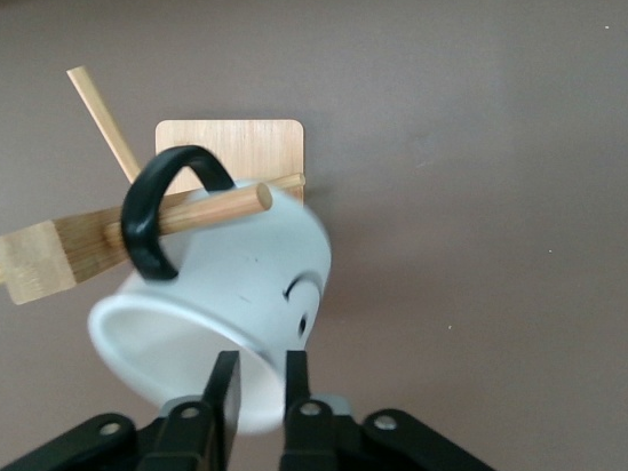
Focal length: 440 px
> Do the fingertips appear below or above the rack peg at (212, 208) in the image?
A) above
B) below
B)
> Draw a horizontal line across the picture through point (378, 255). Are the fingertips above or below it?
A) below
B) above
A)
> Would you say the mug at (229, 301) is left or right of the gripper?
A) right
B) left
B)
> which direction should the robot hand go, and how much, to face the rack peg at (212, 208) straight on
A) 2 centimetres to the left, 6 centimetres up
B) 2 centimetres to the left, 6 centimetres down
A)
